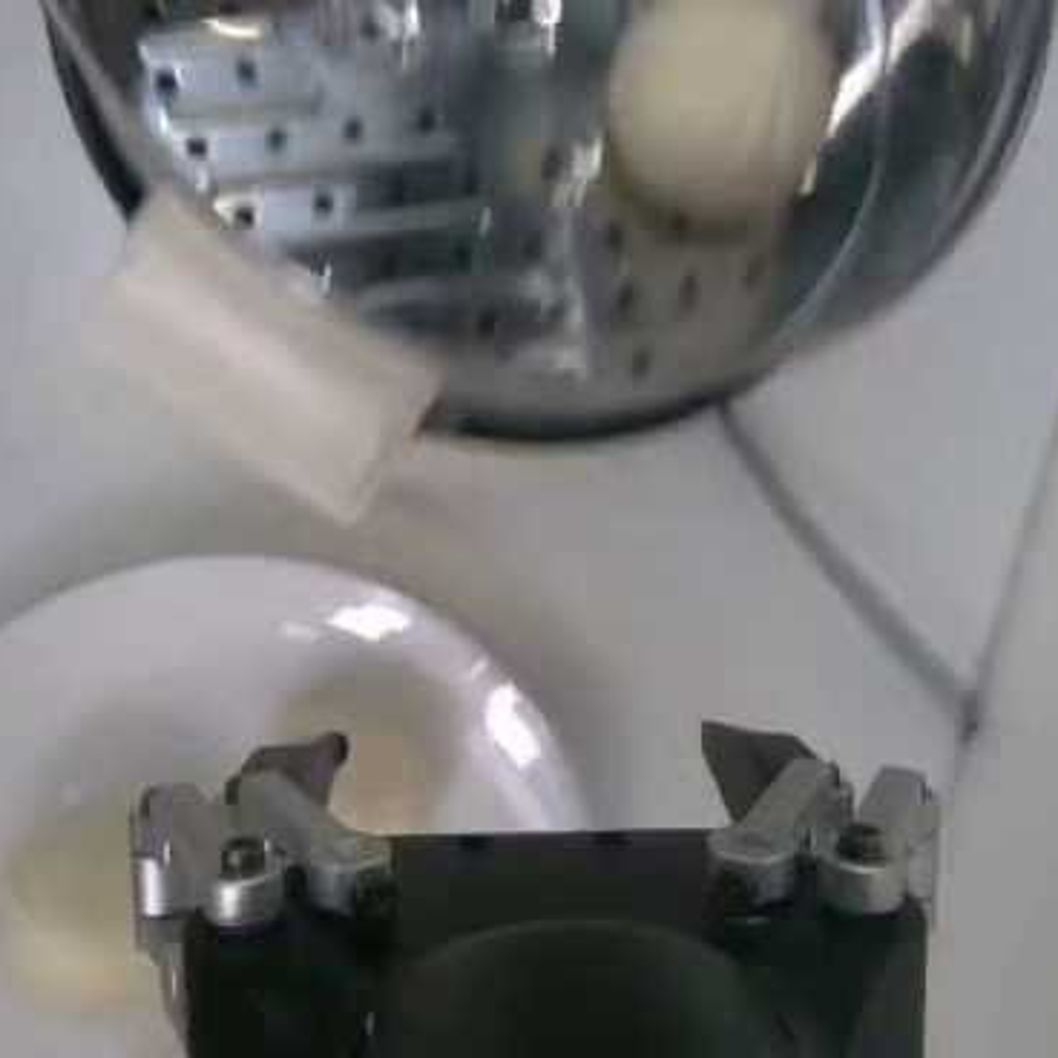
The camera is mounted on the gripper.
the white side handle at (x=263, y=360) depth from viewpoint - 23.9 cm
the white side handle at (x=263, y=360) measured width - 4.3 cm
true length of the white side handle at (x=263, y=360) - 8.4 cm
